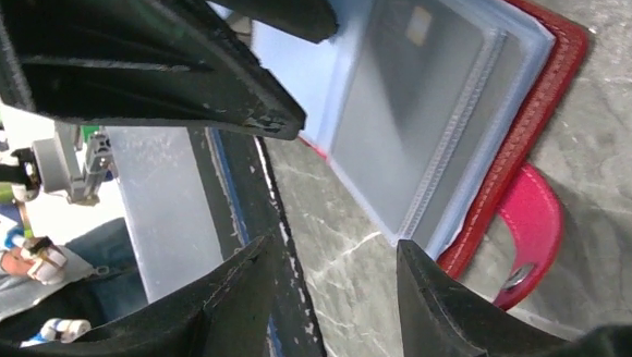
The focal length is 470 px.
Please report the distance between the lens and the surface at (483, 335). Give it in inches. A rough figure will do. 3 in
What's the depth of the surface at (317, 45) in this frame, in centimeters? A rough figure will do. 21 cm
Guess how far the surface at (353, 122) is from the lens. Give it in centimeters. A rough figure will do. 20 cm
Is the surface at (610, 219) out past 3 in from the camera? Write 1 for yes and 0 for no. 1
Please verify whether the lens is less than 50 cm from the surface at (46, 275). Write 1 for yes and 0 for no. 0
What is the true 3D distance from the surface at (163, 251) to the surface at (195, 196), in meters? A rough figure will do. 0.20 m
